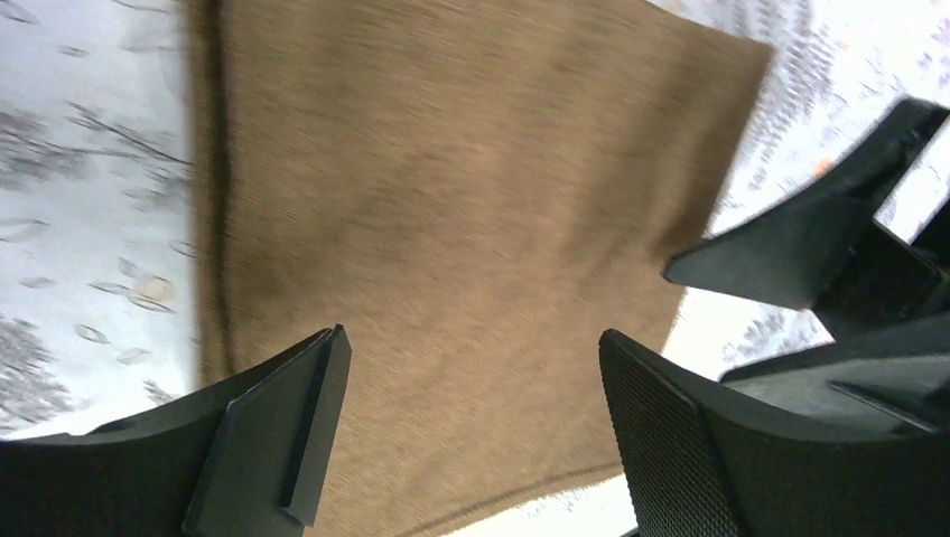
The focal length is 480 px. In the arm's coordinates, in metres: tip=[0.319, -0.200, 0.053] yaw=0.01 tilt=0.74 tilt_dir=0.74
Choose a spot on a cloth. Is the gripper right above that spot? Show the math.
Cloth: pixel (463, 153)
Spot straight below the gripper: (410, 288)
Gap right in the image: about 0.022 m
Gap up in the image: about 0.047 m
Image right, in the arm's axes = (cos(yaw), sin(yaw)) = (cos(0.01), sin(0.01)) = (1.000, 0.010)
Image up, in the arm's axes = (-sin(yaw), cos(yaw)) = (-0.010, 1.000)
Move = gap right * image right + gap up * image up = 0.022 * (1.000, 0.010) + 0.047 * (-0.010, 1.000) = (0.022, 0.047) m
New position = tip + move = (0.319, -0.200) + (0.022, 0.047) = (0.341, -0.153) m
Length of the move = sqrt(0.022^2 + 0.047^2) = 0.052 m
Lined up (within 0.02 m)? 0.052 >= 0.02, so no
